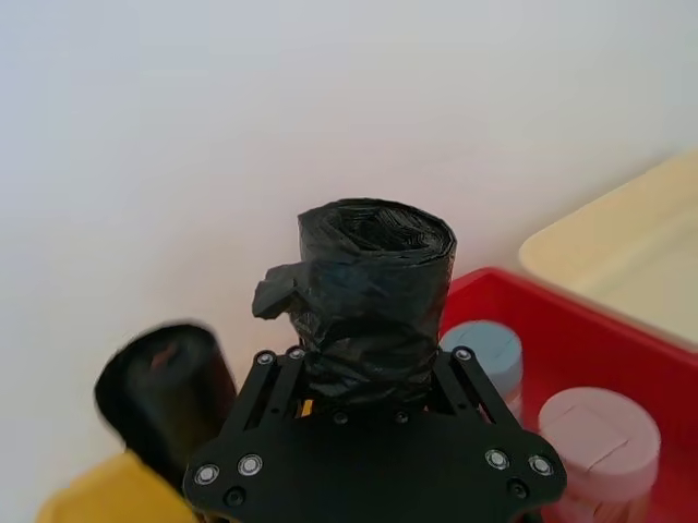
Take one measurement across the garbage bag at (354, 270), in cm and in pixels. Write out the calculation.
True size ≈ 6.5 cm
Edge pixels: (329, 402), (369, 198)
Size in the image = √((369 - 329)² + (402 - 198)²) = 208 px
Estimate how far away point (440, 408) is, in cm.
13.9
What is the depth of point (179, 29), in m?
0.234
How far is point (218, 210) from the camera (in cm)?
28.0
